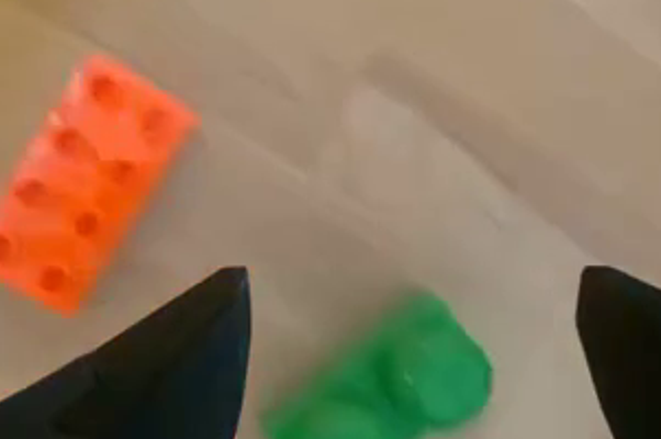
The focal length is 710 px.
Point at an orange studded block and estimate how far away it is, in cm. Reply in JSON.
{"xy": [115, 132], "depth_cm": 18.1}
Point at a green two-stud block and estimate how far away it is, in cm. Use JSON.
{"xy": [402, 389], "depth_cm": 18.8}
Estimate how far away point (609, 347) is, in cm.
9.6
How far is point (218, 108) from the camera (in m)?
0.212
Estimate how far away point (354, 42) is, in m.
0.221
